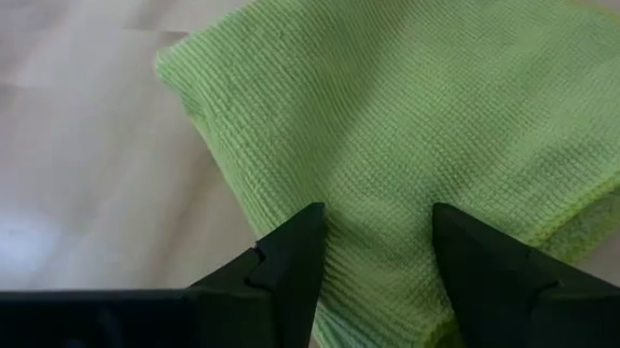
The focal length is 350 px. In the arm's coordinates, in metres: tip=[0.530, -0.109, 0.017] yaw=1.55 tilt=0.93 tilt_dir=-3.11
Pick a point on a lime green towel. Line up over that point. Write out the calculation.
Lime green towel: pixel (415, 83)
Going straight down, the gripper lands at: (380, 218)
Error right in the image ≈ 0.015 m
Error up in the image ≈ 0.047 m
Image right, in the arm's axes = (cos(yaw), sin(yaw)) = (cos(1.55), sin(1.55)) = (0.021, 1.000)
Image up, in the arm's axes = (-sin(yaw), cos(yaw)) = (-1.000, 0.021)
Move = error right * image right + error up * image up = 0.015 * (0.021, 1.000) + 0.047 * (-1.000, 0.021) = (-0.047, 0.016) m
Goal = tip + move = (0.530, -0.109) + (-0.047, 0.016) = (0.483, -0.093) m
Distance to move = sqrt((-0.047)^2 + 0.016^2) = 0.050 m
Lined up before the move (within 0.02 m)? 0.050 >= 0.02, so no
